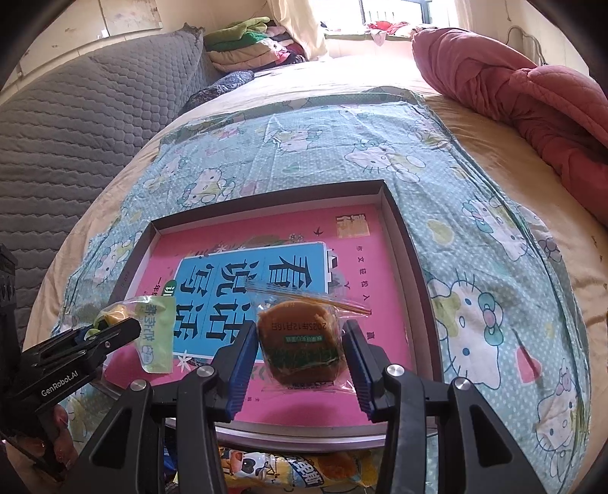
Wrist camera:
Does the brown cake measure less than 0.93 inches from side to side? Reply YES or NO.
NO
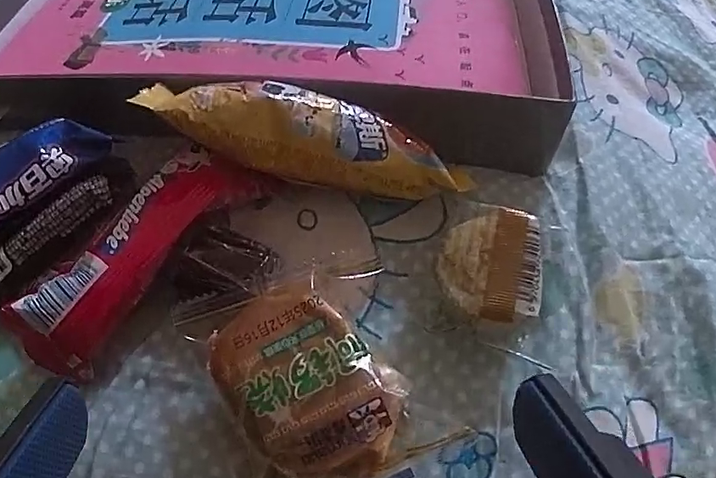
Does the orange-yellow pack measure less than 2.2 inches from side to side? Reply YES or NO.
YES
